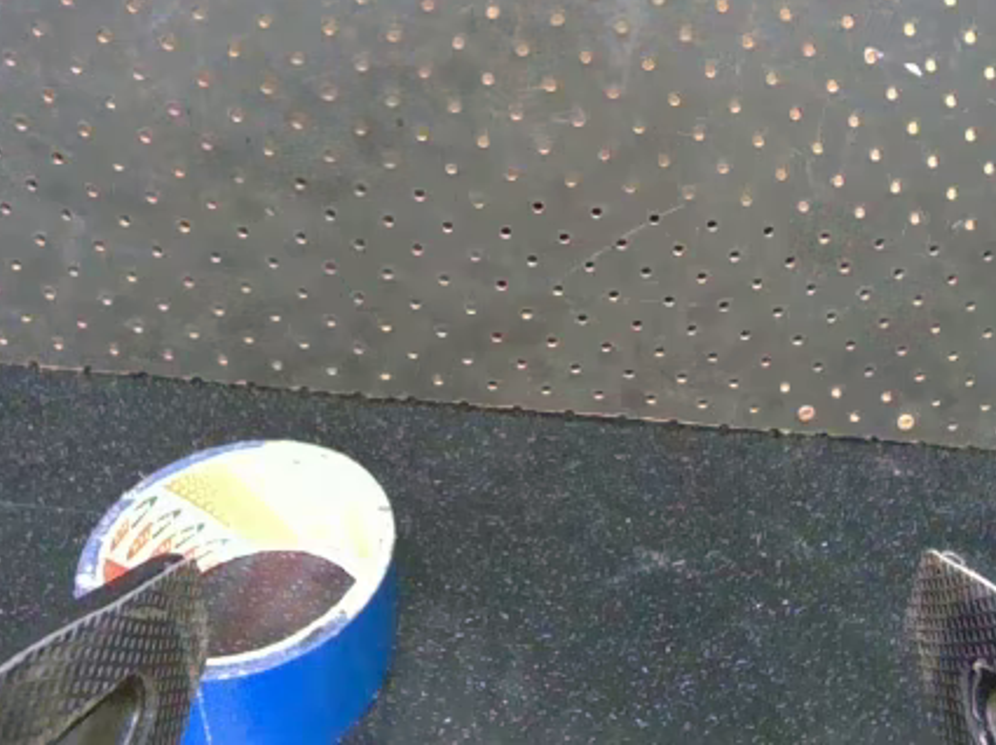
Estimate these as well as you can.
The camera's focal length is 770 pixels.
Query: Turn this photo upside down. Is the tape roll located at (x=270, y=509) then to the left or right of the gripper?
Result: Right.
Query: To move the pegboard located at (x=837, y=169) farther from the frame's centre, would a right or left pan of the camera help?
Result: Left.
